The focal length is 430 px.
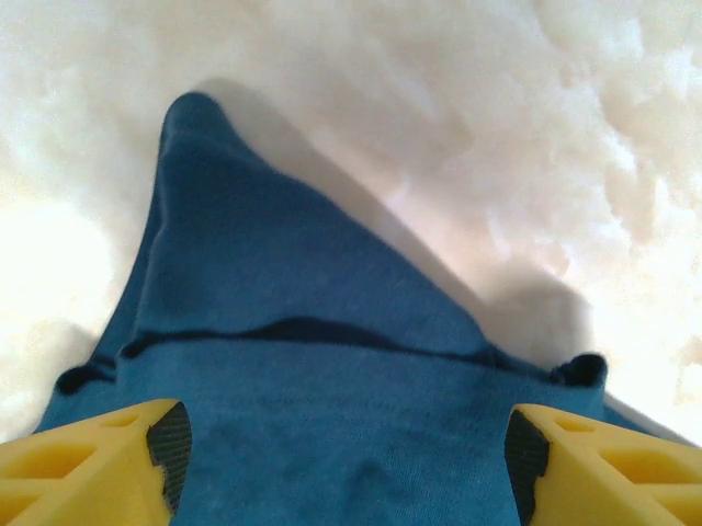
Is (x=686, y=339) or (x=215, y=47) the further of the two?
(x=686, y=339)

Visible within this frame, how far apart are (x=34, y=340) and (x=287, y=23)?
0.128 m

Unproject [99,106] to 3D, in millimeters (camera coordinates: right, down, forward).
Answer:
(-71, -46, 124)

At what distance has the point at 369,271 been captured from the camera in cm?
12.7

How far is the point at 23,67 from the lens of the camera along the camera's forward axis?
0.395 ft

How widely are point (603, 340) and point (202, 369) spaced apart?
13.6 centimetres

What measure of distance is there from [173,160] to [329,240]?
4.8cm

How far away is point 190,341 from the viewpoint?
0.410 feet

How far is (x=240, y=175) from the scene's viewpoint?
0.119m

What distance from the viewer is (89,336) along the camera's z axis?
14.0cm

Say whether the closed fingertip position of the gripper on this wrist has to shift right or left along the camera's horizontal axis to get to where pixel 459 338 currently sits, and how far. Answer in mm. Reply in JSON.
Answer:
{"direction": "right", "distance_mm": 35}

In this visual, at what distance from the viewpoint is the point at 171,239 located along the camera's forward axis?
4.68 inches

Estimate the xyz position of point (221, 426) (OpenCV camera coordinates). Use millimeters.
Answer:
(-38, 49, 132)

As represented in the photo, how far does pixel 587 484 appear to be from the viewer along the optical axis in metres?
0.065

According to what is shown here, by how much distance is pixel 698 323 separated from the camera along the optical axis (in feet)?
0.499

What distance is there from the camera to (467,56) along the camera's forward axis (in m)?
0.126

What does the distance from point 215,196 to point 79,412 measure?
0.081m

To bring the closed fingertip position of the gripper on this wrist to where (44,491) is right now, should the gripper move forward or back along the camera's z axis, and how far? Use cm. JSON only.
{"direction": "back", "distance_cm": 3.5}

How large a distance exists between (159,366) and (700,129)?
0.183 metres

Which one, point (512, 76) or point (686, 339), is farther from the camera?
point (686, 339)

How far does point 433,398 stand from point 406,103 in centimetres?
9.0

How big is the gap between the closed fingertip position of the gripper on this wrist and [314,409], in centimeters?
4.0

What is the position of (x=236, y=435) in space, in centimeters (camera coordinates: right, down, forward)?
(-3.3, 5.3, 13.4)

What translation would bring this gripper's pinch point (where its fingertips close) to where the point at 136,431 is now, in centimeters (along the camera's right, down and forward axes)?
(-3.7, -0.5, -1.8)
